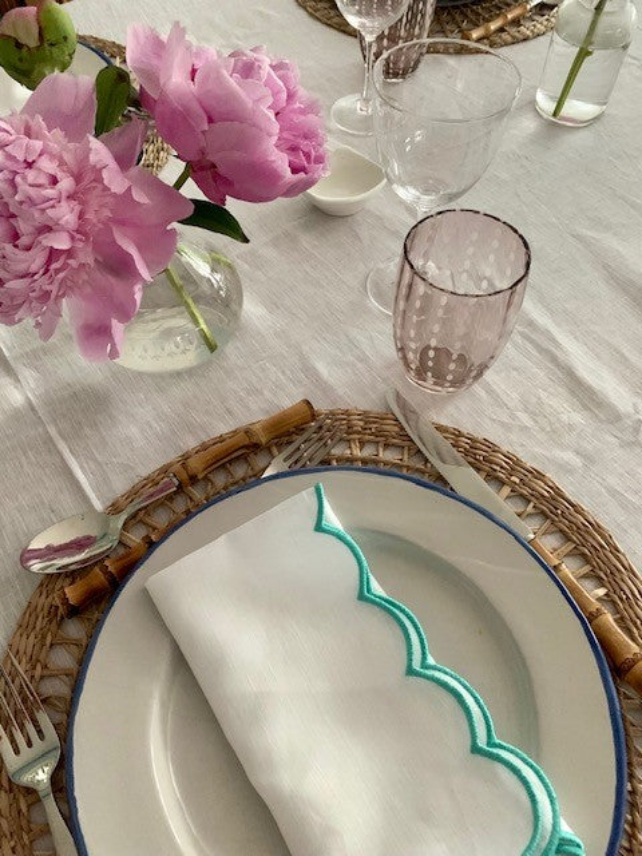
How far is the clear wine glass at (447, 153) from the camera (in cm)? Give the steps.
Edge pixels: (399, 45), (391, 313)
True size ≈ 21.0 cm
Apparent size = √((399 - 391)² + (313 - 45)²) = 268 px
Focal length ≈ 820 px
Distance = focal length × true size / apparent size = 820 × 21.0 / 268 = 64.3 cm
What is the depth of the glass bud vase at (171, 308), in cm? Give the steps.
Edge pixels: (209, 246), (148, 373)
True size ≈ 10.4 cm
Apparent size = √((209 - 148)² + (373 - 246)²) = 141 px
Distance = focal length × true size / apparent size = 820 × 10.4 / 141 = 60.5 cm
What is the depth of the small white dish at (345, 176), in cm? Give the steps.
Edge pixels: (363, 155), (330, 215)
True size ≈ 6.2 cm
Apparent size = √((363 - 330)² + (215 - 155)²) = 68 px
Distance = focal length × true size / apparent size = 820 × 6.2 / 68 = 74.8 cm
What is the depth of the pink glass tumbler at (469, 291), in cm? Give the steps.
Edge pixels: (461, 208), (461, 391)
True size ≈ 12.7 cm
Apparent size = 391 - 208 = 183 px
Distance = focal length × true size / apparent size = 820 × 12.7 / 183 = 56.9 cm
